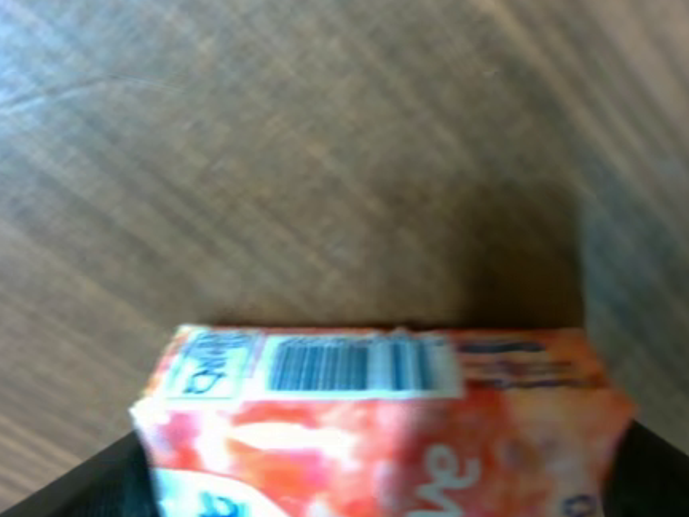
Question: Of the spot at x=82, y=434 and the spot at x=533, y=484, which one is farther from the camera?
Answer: It's the spot at x=82, y=434.

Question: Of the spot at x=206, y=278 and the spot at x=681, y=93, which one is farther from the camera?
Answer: It's the spot at x=206, y=278.

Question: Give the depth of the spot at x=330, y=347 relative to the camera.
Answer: The depth is 0.087 metres.

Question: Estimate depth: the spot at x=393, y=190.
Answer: I'd say 0.085 metres.

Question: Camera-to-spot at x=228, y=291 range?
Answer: It's roughly 0.097 metres from the lens.

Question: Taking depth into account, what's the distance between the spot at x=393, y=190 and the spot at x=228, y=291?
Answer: I get 0.036 metres.

